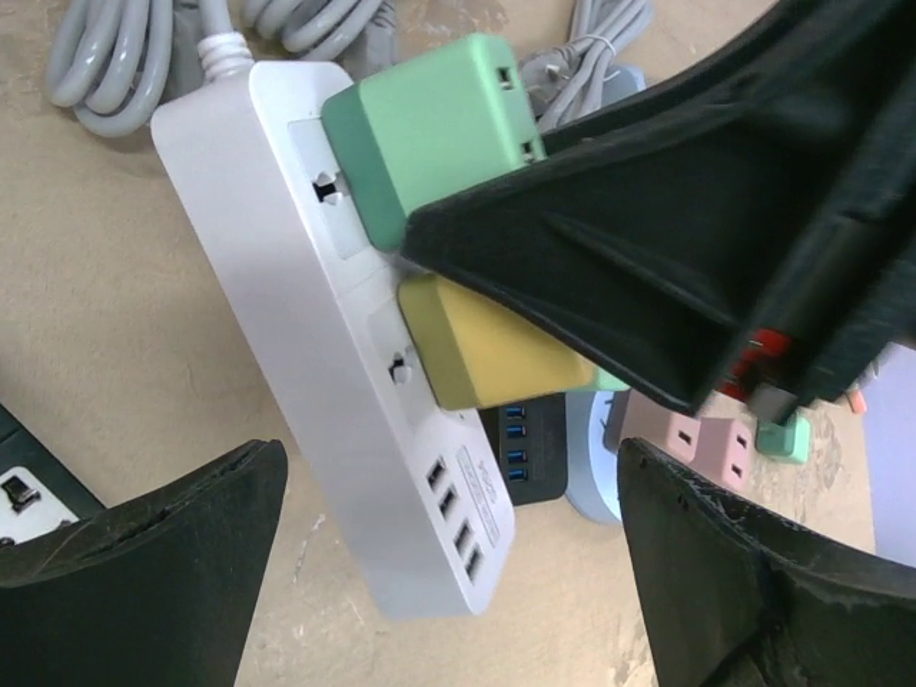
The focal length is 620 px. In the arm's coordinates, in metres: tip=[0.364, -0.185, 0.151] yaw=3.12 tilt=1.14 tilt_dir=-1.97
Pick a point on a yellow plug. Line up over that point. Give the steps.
Yellow plug: pixel (481, 351)
Going straight down, the gripper lands at: (406, 453)
Gap right in the image: about 0.014 m
Gap up in the image: about 0.027 m
Image right, in the arm's axes = (cos(yaw), sin(yaw)) = (cos(3.12), sin(3.12)) = (-1.000, 0.022)
Image up, in the arm's axes = (-sin(yaw), cos(yaw)) = (-0.022, -1.000)
Move = gap right * image right + gap up * image up = 0.014 * (-1.000, 0.022) + 0.027 * (-0.022, -1.000) = (-0.015, -0.027) m
Target = tip + move = (0.364, -0.185) + (-0.015, -0.027) = (0.349, -0.212) m
Length of the move = sqrt((-0.015)^2 + (-0.027)^2) = 0.031 m
Lined up before moving (within 0.02 m)? 0.031 >= 0.02, so no
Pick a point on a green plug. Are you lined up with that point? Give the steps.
Green plug: pixel (431, 136)
Going straight down, the gripper lands at: (406, 453)
Gap right in the image: about -0.015 m, after correcting for the viewing angle (in raw pixels, the point is right of the landing spot)
Gap up in the image: about 0.073 m
Image right, in the arm's axes = (cos(yaw), sin(yaw)) = (cos(3.12), sin(3.12)) = (-1.000, 0.022)
Image up, in the arm's axes = (-sin(yaw), cos(yaw)) = (-0.022, -1.000)
Move = gap right * image right + gap up * image up = -0.015 * (-1.000, 0.022) + 0.073 * (-0.022, -1.000) = (0.013, -0.073) m
Target = tip + move = (0.364, -0.185) + (0.013, -0.073) = (0.377, -0.258) m
Length of the move = sqrt(0.013^2 + (-0.073)^2) = 0.074 m
Lined up (within 0.02 m)? 0.074 >= 0.02, so no
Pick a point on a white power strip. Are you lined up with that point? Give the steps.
White power strip: pixel (295, 329)
Going straight down, the gripper lands at: (406, 453)
Gap right in the image: about -0.031 m
Gap up in the image: about 0.029 m
Image right, in the arm's axes = (cos(yaw), sin(yaw)) = (cos(3.12), sin(3.12)) = (-1.000, 0.022)
Image up, in the arm's axes = (-sin(yaw), cos(yaw)) = (-0.022, -1.000)
Move = gap right * image right + gap up * image up = -0.031 * (-1.000, 0.022) + 0.029 * (-0.022, -1.000) = (0.030, -0.030) m
Target = tip + move = (0.364, -0.185) + (0.030, -0.030) = (0.394, -0.215) m
Length of the move = sqrt(0.030^2 + (-0.030)^2) = 0.042 m
Lined up (within 0.02 m)? 0.042 >= 0.02, so no
